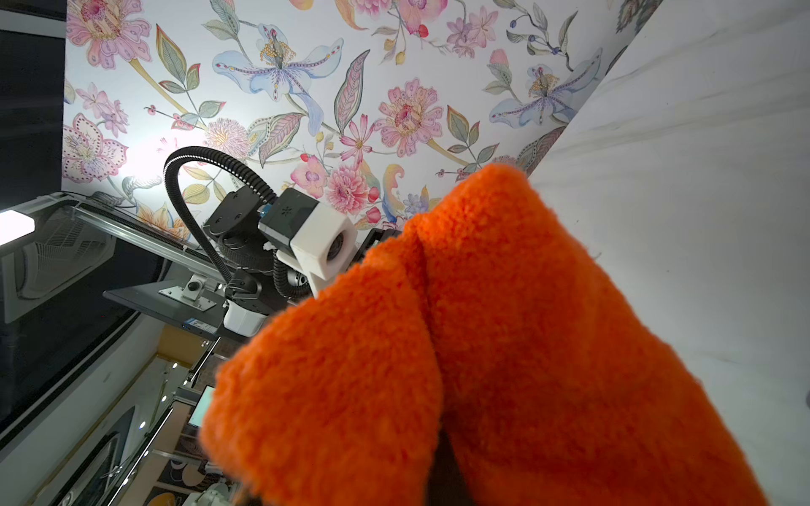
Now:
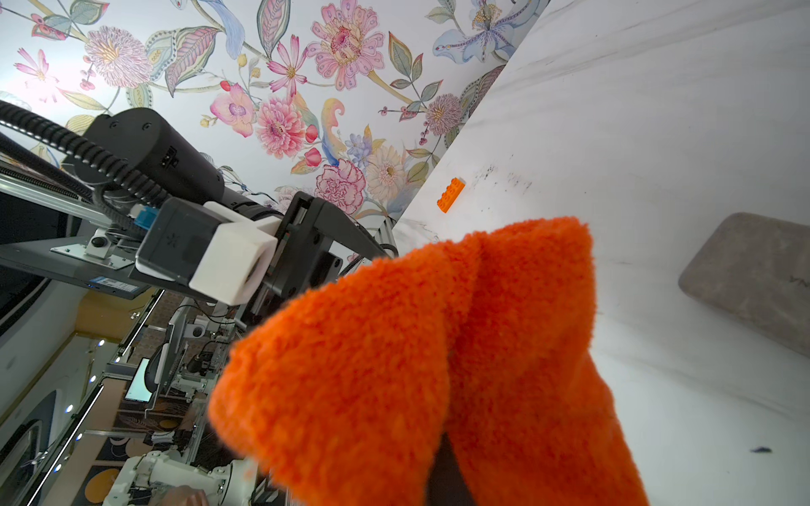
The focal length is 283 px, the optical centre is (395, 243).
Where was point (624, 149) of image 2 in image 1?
[713, 227]
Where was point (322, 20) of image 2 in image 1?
[388, 100]
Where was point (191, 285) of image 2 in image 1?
moved
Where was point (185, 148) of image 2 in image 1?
moved
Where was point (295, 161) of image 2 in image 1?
[357, 219]
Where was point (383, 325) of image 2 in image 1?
moved
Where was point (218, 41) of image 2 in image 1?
[302, 123]
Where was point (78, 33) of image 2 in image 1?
[202, 125]
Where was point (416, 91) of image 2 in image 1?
[472, 154]
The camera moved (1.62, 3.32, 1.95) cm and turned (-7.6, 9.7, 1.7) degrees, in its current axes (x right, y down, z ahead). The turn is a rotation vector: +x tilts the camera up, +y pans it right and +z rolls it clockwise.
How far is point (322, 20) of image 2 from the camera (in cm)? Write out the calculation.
Match in image 1: (388, 100)
Lens distortion: small, but non-square pixels can throw off triangulation
Depth ~ 55.1 cm
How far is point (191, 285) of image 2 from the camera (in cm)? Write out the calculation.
Match in image 1: it moved, so can't triangulate
Depth ~ 11.5 cm
